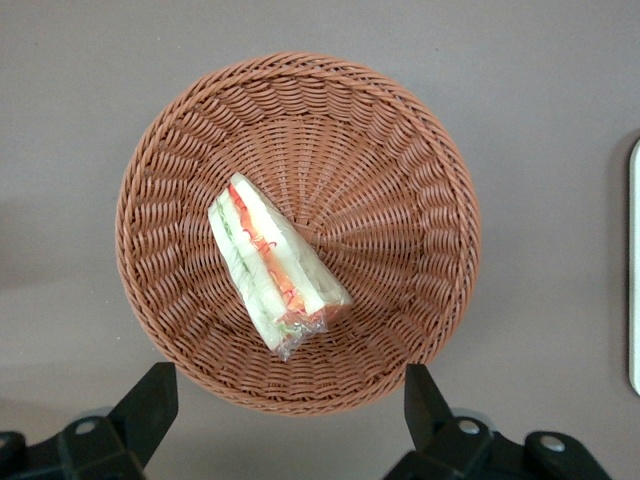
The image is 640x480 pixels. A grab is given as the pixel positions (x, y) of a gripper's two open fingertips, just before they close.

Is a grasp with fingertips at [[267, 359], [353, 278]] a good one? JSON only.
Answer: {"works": true}

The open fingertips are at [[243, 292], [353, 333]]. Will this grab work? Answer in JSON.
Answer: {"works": false, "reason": "slips"}

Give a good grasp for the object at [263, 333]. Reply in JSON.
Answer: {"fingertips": [[226, 319], [329, 247]]}

